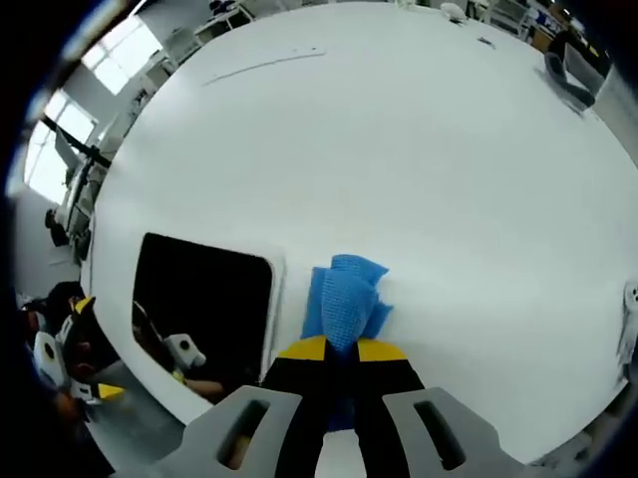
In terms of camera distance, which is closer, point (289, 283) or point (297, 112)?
point (289, 283)

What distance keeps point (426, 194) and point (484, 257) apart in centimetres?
7.3

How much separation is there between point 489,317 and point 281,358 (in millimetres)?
156

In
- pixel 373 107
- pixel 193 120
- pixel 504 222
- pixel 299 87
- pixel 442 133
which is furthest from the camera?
pixel 193 120

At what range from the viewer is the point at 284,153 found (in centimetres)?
19.5

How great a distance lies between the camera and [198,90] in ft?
0.986

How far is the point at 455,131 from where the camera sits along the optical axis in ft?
0.560

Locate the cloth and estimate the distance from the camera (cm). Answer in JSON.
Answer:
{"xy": [344, 305], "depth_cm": 10.1}

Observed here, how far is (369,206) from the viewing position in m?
0.166

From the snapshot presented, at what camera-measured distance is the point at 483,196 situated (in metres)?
0.151

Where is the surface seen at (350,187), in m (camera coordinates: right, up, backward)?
(0.015, 0.047, -0.173)

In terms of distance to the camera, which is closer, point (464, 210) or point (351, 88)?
point (464, 210)

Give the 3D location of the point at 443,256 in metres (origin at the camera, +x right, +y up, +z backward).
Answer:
(0.085, -0.010, -0.146)

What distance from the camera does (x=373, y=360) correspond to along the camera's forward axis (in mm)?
81

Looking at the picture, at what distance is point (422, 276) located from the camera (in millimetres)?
146

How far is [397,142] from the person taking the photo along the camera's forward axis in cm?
17.7

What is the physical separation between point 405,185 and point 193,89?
0.523m

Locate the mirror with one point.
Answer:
[199,299]

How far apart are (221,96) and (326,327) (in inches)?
15.34
